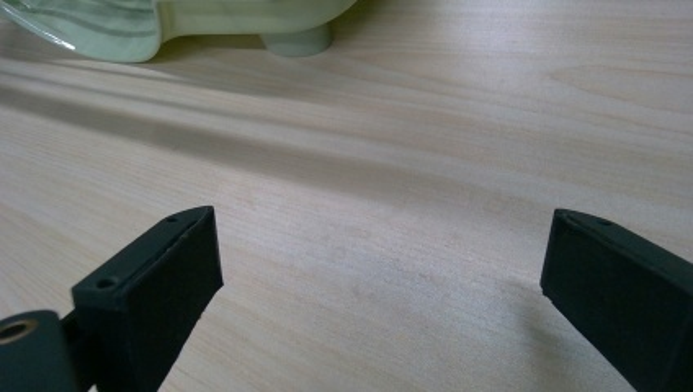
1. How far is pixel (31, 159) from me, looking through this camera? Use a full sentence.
From the look of it, pixel (31, 159) is 22.5 centimetres from the camera.
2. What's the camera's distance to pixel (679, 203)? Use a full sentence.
From where the picture was taken, pixel (679, 203) is about 11.7 centimetres away.
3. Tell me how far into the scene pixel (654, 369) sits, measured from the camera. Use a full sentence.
The distance between the lens and pixel (654, 369) is 6.5 centimetres.
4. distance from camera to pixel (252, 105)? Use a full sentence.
Pixel (252, 105) is at a depth of 19.5 centimetres.
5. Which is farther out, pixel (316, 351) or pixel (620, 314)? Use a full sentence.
Of pixel (316, 351) and pixel (620, 314), the one sitting further away is pixel (316, 351).
